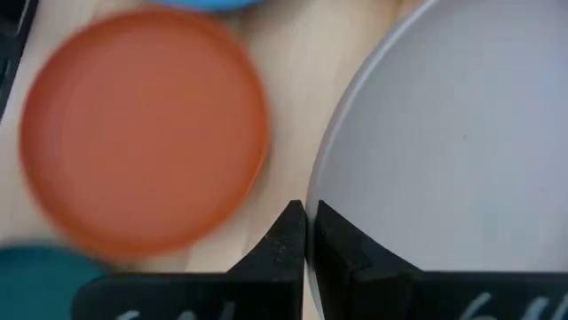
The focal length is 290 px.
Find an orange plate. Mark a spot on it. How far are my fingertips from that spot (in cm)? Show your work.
Where the fingertips would meet: pixel (311, 211), depth ≈ 10.9 cm
Orange plate: pixel (145, 141), depth ≈ 24.6 cm
Ahead = object depth - fingertip depth = 24.6 - 10.9 = 13.7 cm
Right of the fingertips ≈ -12.9 cm
Down from the fingertips ≈ -3.6 cm
Distance = sqrt(ahead^2 + right^2 + down^2) = sqrt(13.7^2 + (-12.9)^2 + (-3.6)^2) = 19.2 cm
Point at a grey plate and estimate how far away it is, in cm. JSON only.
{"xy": [440, 169], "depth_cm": 12.6}
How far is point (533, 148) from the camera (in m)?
0.13
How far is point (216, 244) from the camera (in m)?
0.24
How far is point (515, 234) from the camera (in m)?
0.14
